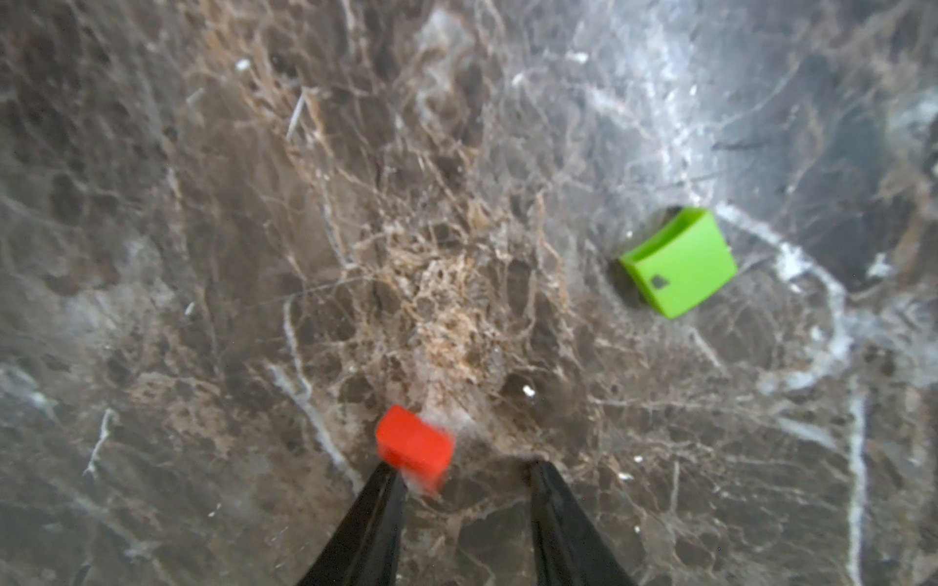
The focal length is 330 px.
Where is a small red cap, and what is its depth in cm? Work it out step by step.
Pixel: (415, 446)
Edge pixels: (377, 426), (447, 466)
Span in the image = √((447 − 377)² + (466 − 426)²) = 81 px
Real span ≈ 2.1 cm
Depth = focal length × real span ÷ span in the image = 330 × 2.1 ÷ 81 = 8.6 cm
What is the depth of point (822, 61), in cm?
6.9
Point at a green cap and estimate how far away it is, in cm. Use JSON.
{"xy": [682, 265], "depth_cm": 7.2}
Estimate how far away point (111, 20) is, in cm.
6.7
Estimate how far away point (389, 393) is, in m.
0.09
